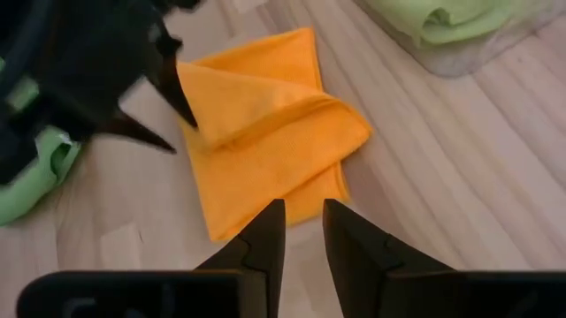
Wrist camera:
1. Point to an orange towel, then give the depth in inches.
<264, 132>, 10.6 inches
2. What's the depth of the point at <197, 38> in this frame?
13.7 inches
